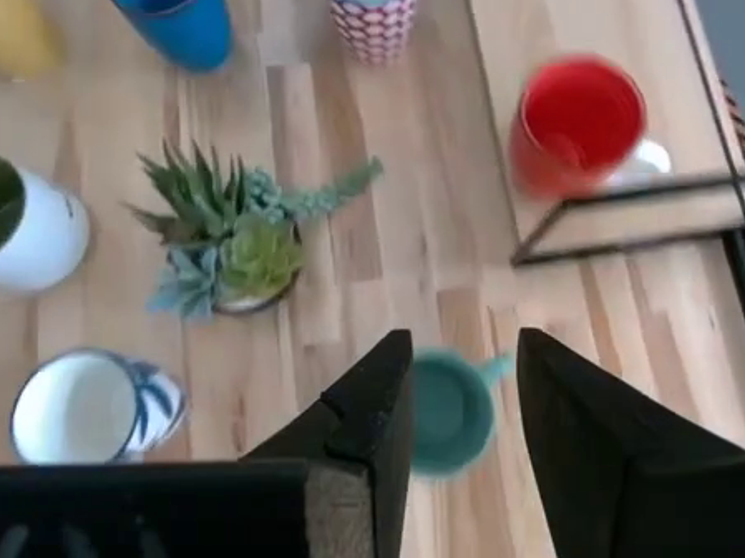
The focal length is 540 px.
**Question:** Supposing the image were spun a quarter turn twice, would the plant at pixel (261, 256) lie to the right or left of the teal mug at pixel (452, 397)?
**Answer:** right

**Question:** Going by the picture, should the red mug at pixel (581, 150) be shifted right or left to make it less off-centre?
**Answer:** left

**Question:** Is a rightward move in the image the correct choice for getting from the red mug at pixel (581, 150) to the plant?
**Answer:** no

